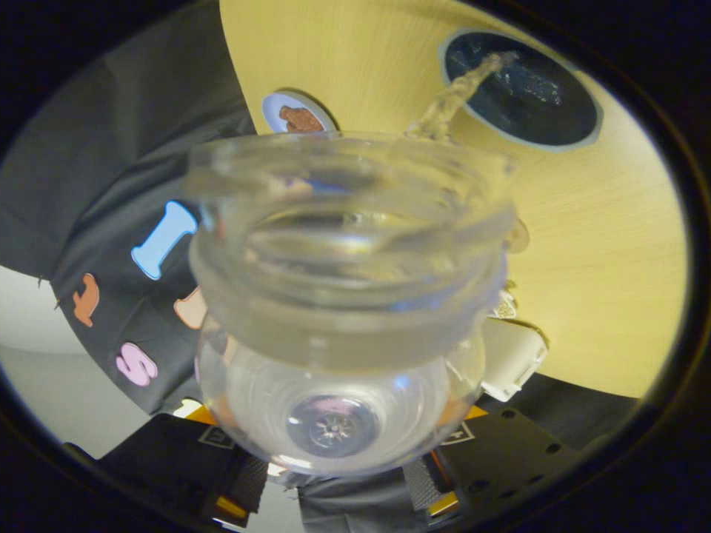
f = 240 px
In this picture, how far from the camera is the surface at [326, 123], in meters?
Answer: It's about 0.318 meters away.
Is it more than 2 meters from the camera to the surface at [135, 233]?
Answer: no
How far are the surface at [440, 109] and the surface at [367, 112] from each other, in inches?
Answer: It's about 4.6 inches.
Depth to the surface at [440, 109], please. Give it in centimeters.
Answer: The camera is 19.5 centimeters from the surface at [440, 109].
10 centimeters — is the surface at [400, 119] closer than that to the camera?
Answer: no
